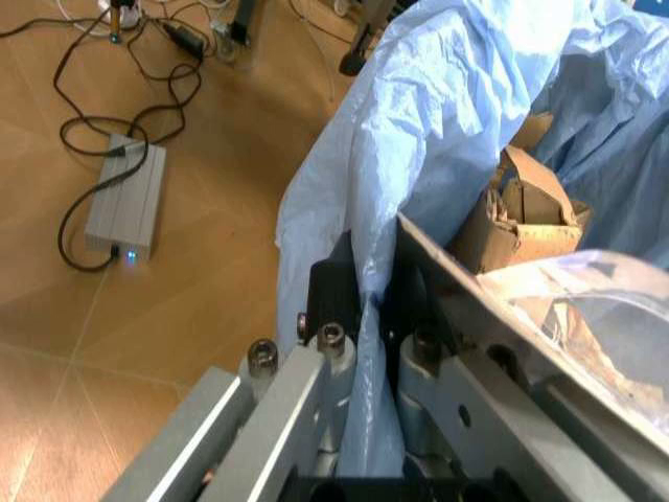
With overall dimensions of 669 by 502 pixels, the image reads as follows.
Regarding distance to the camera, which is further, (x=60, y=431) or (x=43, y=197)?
(x=43, y=197)

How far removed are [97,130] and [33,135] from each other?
0.438 feet

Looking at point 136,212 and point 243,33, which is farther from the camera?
point 243,33

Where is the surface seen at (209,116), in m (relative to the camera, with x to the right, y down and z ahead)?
(-0.404, -0.337, 1.110)

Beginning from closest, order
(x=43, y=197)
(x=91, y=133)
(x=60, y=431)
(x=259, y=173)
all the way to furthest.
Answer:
(x=60, y=431) < (x=43, y=197) < (x=91, y=133) < (x=259, y=173)

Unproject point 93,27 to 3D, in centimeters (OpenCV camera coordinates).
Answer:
(-74.3, -52.5, 104.2)

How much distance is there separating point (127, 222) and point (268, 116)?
0.60 metres

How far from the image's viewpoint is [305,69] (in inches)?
57.83

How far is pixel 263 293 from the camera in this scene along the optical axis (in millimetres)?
930

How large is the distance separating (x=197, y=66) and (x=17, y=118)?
0.52 m

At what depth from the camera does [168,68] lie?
3.656 ft

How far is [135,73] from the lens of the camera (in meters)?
1.04

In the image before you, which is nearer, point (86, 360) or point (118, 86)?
point (86, 360)

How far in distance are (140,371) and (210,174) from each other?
0.48m

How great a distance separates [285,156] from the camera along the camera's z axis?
119.4cm

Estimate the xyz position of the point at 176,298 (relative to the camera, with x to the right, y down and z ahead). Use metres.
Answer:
(-0.380, 0.084, 0.821)

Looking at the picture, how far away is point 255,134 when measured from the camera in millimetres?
1172

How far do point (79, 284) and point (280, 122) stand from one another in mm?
757

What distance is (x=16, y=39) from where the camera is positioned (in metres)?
0.91

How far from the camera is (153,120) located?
3.288 ft

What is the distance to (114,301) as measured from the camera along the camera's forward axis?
29.77 inches

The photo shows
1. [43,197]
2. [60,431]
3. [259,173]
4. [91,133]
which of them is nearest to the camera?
[60,431]

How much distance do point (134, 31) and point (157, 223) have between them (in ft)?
1.90
